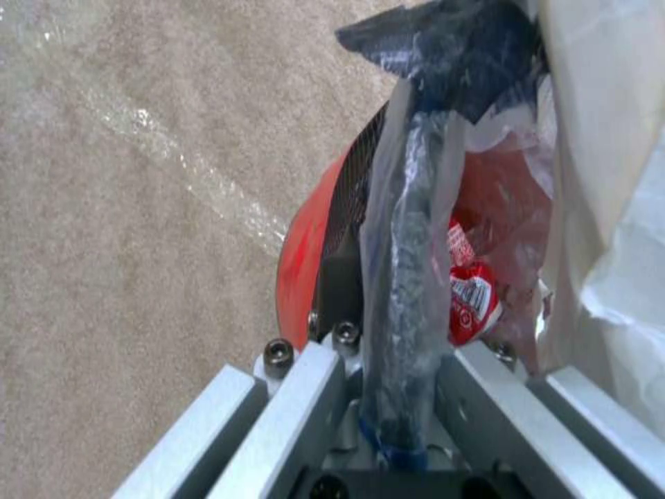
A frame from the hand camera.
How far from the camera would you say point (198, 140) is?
Somewhere near 447 mm.
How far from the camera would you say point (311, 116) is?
Somewhere near 519 mm.
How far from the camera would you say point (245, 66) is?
Somewhere near 506 mm.
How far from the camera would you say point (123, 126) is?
Somewhere near 418 mm.
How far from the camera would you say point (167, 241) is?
Somewhere near 398 mm.
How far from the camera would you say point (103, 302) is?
Somewhere near 357 mm.
